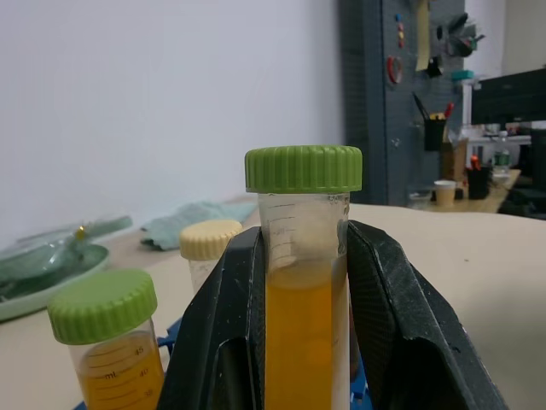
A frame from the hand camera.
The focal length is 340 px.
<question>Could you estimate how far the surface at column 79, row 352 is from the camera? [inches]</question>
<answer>4</answer>
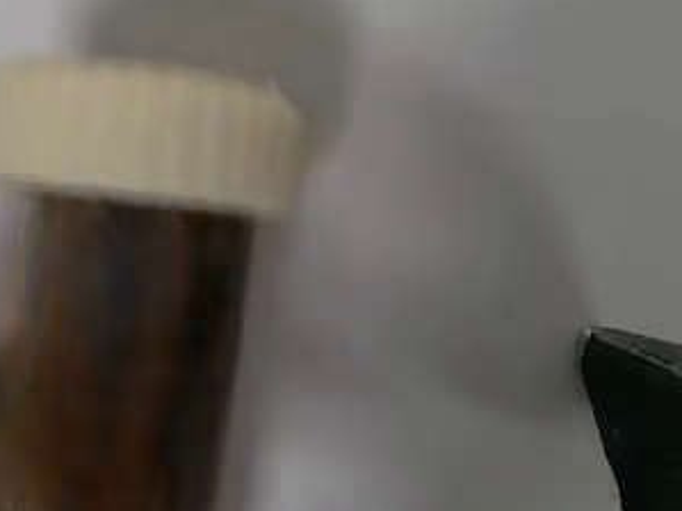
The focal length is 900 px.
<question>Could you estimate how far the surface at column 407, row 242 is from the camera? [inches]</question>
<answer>4</answer>
